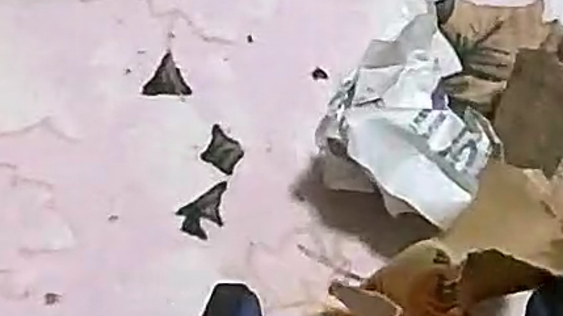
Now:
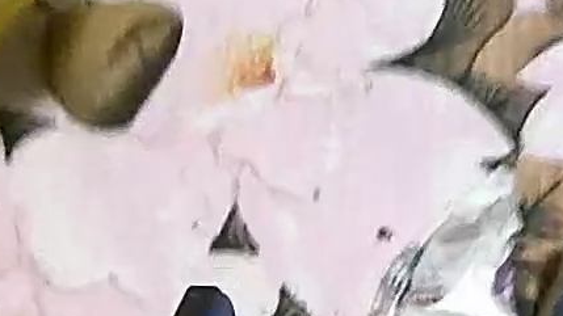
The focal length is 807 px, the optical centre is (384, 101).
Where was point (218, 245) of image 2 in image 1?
[151, 89]
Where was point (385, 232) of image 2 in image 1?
[319, 73]
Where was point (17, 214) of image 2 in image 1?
out of view
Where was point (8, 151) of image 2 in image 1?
out of view
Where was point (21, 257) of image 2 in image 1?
out of view
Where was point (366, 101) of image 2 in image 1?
out of view
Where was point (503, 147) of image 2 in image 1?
out of view
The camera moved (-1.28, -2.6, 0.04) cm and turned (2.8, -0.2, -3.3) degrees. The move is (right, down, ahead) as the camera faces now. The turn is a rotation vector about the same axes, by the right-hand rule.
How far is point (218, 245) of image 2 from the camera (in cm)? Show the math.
In image 1: (151, 89)
Lens distortion: too large to triangulate
Estimated depth ~ 15.4 cm
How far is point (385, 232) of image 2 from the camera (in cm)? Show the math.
In image 1: (319, 73)
Lens distortion: small
Without the rotation = (319, 73) rotated by (-2.8, 0.2, 3.3) degrees = (322, 109)
Shift in y = 109 - 232 = -123 px
Pixels from centre = 109 - 101 = 8 px
Depth = (focal length * move down - pixels from centre * move ahead) / shift = (807 * (-2.6) - 8 * 0.04) / (-123) = (-2098.2 - 0.32) / (-123) = -2098.52 / (-123) = 17.1 cm
